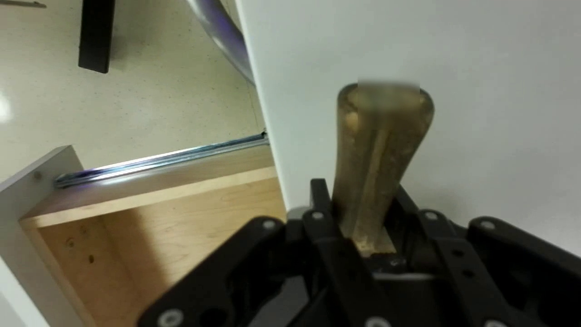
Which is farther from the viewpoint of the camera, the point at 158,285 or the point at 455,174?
the point at 158,285

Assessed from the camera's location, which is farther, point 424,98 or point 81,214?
point 81,214

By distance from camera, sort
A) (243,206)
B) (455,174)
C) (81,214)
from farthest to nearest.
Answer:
1. (243,206)
2. (81,214)
3. (455,174)

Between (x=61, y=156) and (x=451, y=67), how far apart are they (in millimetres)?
415

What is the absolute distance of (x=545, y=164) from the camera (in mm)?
254

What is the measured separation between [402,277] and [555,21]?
21.7 centimetres

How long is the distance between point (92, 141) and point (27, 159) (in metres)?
0.24

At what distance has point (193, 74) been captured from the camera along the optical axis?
1.04 metres

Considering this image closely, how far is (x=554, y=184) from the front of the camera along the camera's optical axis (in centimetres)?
26.2

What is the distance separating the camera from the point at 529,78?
0.23 meters

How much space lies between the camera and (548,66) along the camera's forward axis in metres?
0.22

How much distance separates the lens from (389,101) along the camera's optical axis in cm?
11.2

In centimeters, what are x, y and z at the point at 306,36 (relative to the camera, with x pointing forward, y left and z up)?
(20.0, -0.8, 7.7)

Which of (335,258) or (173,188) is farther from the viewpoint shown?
(173,188)

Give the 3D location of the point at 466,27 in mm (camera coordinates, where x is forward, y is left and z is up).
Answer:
(208, -109, 86)

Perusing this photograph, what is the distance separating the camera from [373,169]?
0.12 m

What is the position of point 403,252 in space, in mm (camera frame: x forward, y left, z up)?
(138, -46, -36)

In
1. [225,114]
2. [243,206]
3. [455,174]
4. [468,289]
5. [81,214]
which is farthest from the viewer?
[225,114]

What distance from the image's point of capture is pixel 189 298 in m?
0.09

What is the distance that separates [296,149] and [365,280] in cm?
14.9

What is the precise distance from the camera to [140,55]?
1.00 m

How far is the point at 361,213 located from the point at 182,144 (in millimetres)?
1059

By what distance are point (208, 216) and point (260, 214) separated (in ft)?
0.22
